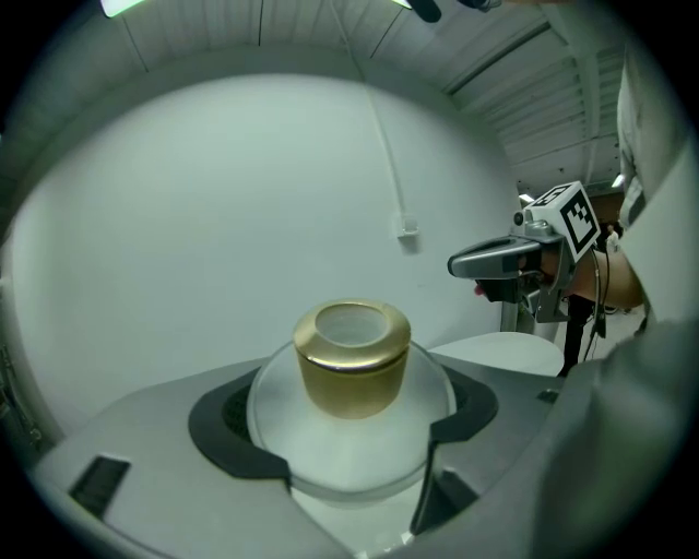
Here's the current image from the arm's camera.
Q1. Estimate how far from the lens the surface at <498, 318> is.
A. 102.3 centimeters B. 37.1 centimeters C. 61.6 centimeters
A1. A.

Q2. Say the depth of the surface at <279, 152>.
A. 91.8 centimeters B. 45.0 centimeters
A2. B.

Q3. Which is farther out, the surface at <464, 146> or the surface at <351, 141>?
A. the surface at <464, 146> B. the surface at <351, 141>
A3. A.

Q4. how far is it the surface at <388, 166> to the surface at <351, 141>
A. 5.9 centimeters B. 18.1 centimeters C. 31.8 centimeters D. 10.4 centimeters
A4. B.

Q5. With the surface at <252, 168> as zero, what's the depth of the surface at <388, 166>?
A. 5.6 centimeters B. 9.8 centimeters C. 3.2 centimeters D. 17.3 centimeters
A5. D.

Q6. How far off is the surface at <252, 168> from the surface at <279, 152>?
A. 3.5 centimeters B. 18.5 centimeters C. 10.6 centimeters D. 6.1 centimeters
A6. C.

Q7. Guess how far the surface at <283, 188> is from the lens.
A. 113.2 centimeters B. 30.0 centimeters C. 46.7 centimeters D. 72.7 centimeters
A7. C.

